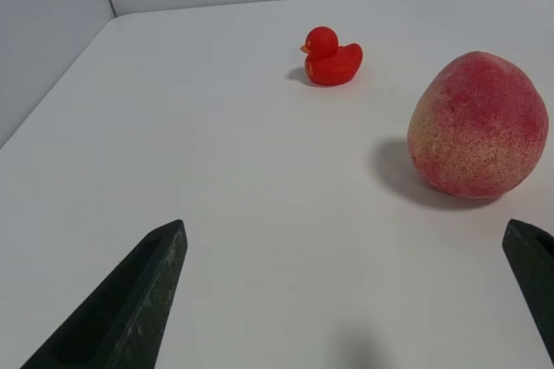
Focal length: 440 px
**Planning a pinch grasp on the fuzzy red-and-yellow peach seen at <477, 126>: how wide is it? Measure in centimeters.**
7.2 cm

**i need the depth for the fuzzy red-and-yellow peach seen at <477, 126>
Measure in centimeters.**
22.0 cm

